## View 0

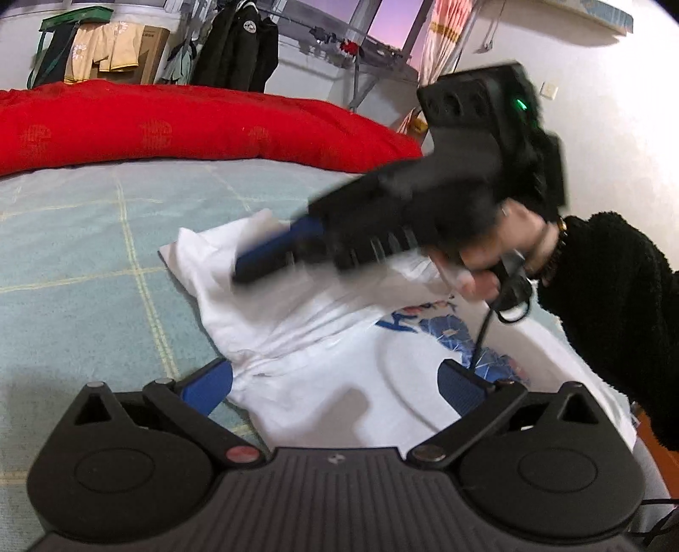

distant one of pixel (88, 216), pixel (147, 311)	pixel (88, 216)
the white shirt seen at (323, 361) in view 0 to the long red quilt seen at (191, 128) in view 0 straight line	43 cm
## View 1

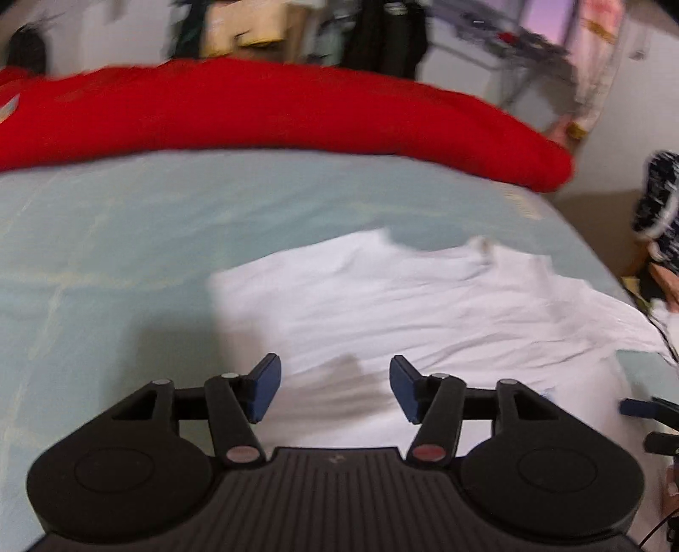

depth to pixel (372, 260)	29 cm
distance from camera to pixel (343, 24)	120 cm
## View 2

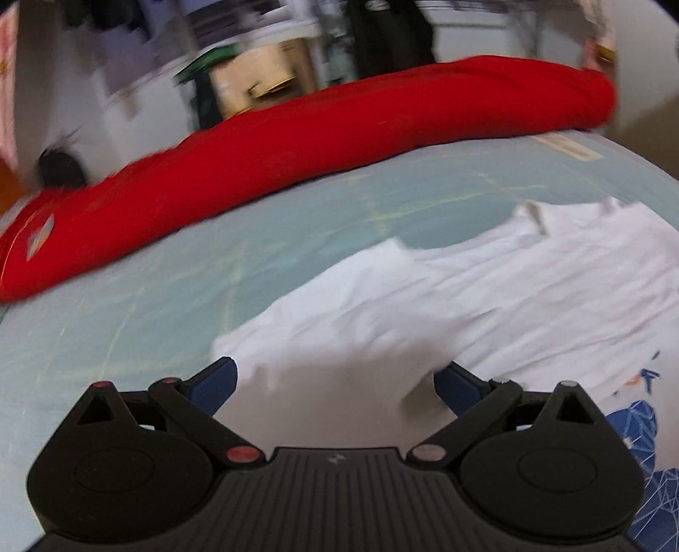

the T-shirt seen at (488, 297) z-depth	19 cm
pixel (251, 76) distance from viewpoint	119 cm
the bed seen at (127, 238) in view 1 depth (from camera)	26 cm
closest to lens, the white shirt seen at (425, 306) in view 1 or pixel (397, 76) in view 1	the white shirt seen at (425, 306) in view 1
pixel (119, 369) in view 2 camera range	24 cm
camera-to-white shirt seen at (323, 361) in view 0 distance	19 cm
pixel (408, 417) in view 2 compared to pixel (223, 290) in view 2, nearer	pixel (408, 417) in view 2
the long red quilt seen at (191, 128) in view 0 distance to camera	41 cm
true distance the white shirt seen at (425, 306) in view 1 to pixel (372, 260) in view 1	6 cm
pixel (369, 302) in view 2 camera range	21 cm
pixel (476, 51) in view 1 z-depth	171 cm
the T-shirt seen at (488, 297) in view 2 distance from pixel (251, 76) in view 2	149 cm
